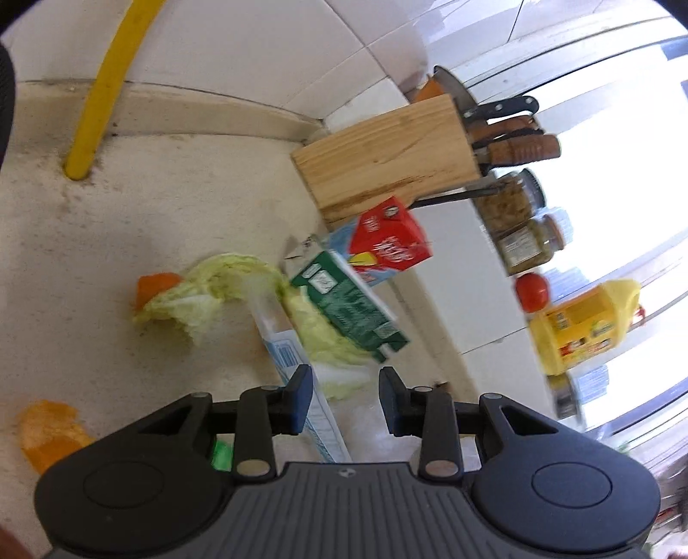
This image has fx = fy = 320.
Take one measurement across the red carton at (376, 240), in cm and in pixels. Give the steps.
True size ≈ 7.2 cm
Edges: (362, 214), (395, 274)
Size in the image = √((395 − 362)² + (274 − 214)²) = 68 px
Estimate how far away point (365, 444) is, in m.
0.266
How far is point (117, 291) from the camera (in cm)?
14.2
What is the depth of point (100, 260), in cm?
13.8
